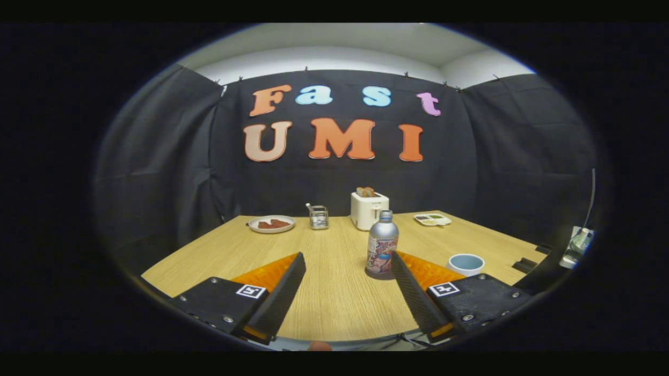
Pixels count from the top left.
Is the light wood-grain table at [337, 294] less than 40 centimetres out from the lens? yes
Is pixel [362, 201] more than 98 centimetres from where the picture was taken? no
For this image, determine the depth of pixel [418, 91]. Approximately 76.9 centimetres.
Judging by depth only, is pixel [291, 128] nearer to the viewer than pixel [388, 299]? no
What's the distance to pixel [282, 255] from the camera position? It's about 43.8 centimetres away.
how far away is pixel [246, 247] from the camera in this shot Around 47.3 centimetres.
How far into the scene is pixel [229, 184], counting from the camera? About 84.7 centimetres.
